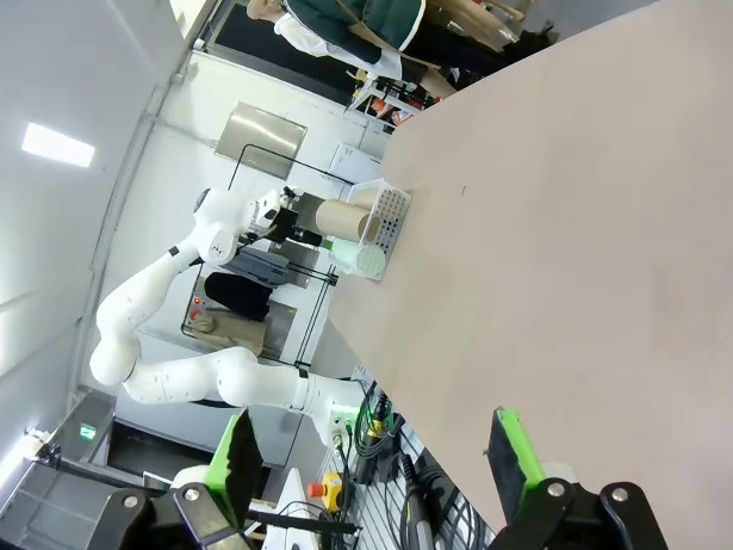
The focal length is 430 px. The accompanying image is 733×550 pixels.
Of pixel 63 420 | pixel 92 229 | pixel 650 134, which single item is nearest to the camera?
pixel 650 134

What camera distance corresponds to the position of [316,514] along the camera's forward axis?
106.2cm

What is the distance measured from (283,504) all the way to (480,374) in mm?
1108

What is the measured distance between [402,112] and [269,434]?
11.363 feet

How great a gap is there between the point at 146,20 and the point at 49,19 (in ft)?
4.119

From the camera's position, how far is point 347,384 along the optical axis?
3.704ft

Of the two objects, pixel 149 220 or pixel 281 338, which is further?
pixel 281 338

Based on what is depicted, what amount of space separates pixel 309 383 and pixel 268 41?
4.169m

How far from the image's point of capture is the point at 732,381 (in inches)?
8.05

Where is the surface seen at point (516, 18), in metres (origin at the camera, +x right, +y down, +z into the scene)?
(1.057, -1.820, 2.566)

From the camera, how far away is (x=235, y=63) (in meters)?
4.002

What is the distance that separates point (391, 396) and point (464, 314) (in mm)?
204

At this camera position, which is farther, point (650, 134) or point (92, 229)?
point (92, 229)

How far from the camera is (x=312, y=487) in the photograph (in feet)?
3.246

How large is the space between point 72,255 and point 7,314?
970 millimetres

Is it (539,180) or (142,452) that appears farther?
(142,452)

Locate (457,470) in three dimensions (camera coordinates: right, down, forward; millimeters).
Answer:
(104, 223, 454)

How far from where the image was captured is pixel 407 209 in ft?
2.952

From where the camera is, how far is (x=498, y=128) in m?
0.633

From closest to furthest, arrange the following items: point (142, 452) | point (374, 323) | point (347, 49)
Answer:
point (374, 323), point (347, 49), point (142, 452)

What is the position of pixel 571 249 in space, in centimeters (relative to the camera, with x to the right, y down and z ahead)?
(20.8, -2.7, 40.7)

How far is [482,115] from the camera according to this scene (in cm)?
69.9

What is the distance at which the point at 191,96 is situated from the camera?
393.3 centimetres
